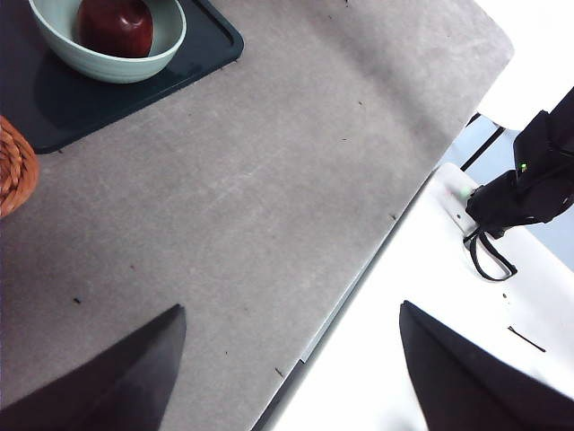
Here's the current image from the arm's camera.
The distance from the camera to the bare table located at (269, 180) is 407 millimetres.
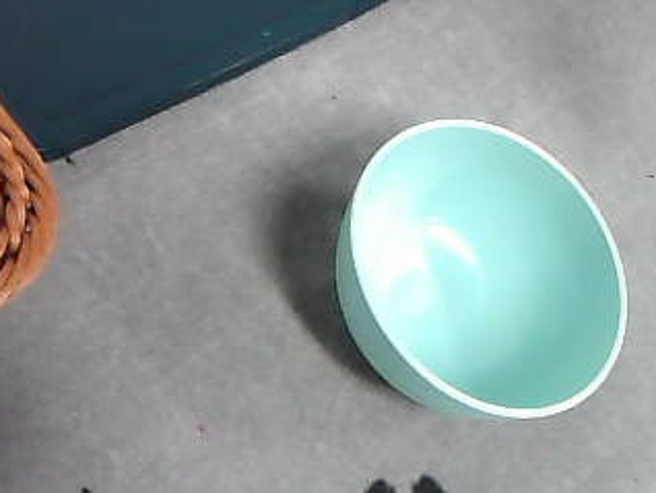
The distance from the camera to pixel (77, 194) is 353 millimetres.
